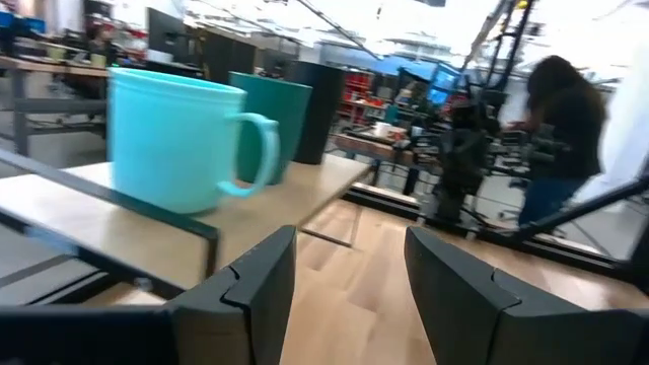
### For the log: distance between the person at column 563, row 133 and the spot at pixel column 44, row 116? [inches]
169.0 inches

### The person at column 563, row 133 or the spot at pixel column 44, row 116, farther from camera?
the spot at pixel column 44, row 116

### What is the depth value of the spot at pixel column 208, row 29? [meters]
5.145 meters

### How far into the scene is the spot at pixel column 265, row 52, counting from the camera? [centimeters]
569.0 centimeters

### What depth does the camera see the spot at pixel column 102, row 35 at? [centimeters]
385.3 centimeters

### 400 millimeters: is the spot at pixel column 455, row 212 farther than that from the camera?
yes

